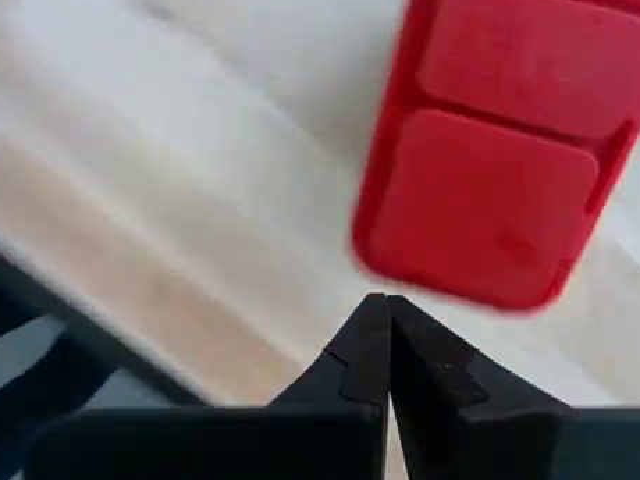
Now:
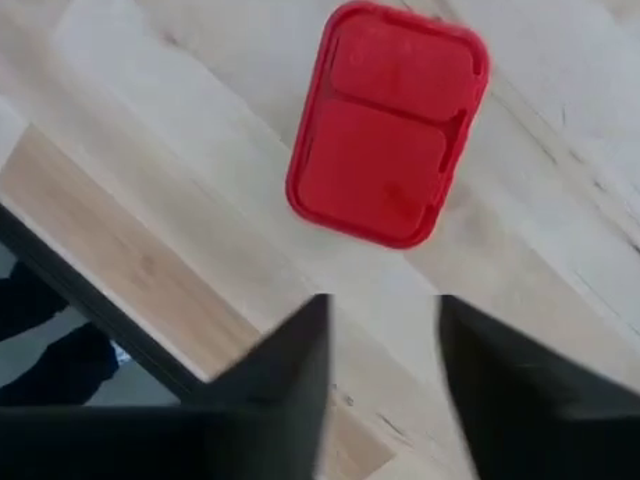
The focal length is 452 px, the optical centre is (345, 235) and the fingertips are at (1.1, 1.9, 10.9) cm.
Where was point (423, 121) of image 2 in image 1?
[563, 139]
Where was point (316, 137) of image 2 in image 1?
[397, 167]
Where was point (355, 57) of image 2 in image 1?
[462, 44]
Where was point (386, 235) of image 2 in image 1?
[498, 299]
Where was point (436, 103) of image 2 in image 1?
[588, 113]
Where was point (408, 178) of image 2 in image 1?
[536, 224]
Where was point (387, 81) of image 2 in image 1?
[511, 80]
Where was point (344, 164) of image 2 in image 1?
[439, 206]
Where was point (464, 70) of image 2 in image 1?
[639, 57]
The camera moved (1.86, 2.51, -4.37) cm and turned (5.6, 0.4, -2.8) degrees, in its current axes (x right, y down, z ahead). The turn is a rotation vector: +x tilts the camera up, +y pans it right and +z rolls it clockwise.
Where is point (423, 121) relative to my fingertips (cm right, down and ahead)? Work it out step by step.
Match in image 1: (563, 139)
Lens distortion: small
Without the rotation = (563, 139) rotated by (-5.6, -0.4, 2.8) degrees = (559, 195)
Parallax in x = 559 - 423 = 136 px
Pixels from centre = 559 - 345 = 214 px
Depth = (focal length * move right - pixels from centre * move ahead) / parallax = (452 * 1.86 - 214 * (-4.37)) / 136 = (840.72 - (-935.18)) / 136 = 1775.9 / 136 = 13.1 cm
Right of the camera = (x - centre x) * depth / focal length = (423 - 345) * 13.1 / 452 = 2.3 cm
Down from the camera = (y - centre y) * depth / focal length = (121 - 235) * 13.1 / 452 = -3.3 cm
From the fingertips = (right, down, depth) - fingertips = (2.3, -3.3, 13.1) - (1.1, 1.9, 10.9) = (1.2, -5.2, 2.2) cm
Between the fingers? no
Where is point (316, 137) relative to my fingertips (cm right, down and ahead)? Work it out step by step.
Match in image 1: (397, 167)
Lens distortion: small
Without the rotation = (397, 167) rotated by (-5.6, -0.4, 2.8) degrees = (395, 214)
Parallax in x = 395 - 316 = 79 px
Pixels from centre = 395 - 345 = 50 px
Depth = (focal length * move right - pixels from centre * move ahead) / parallax = (452 * 1.86 - 50 * (-4.37)) / 79 = (840.72 - (-218.5)) / 79 = 1059.22 / 79 = 13.4 cm
Right of the camera = (x - centre x) * depth / focal length = (316 - 345) * 13.4 / 452 = -0.9 cm
Down from the camera = (y - centre y) * depth / focal length = (137 - 235) * 13.4 / 452 = -2.9 cm
From the fingertips = (right, down, depth) - fingertips = (-0.9, -2.9, 13.4) - (1.1, 1.9, 10.9) = (-2.0, -4.8, 2.5) cm
Between the fingers? no
